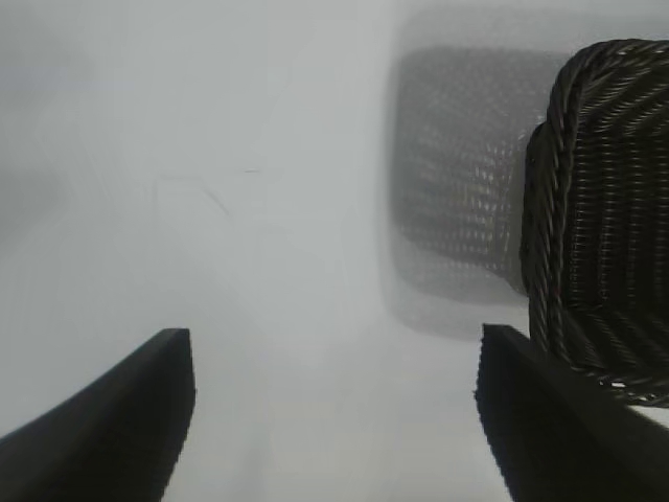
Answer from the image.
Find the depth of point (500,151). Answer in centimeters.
39.7
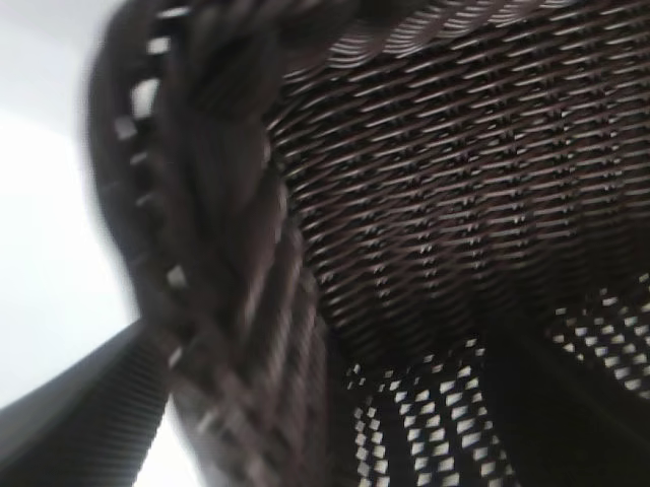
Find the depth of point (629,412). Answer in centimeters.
8.0
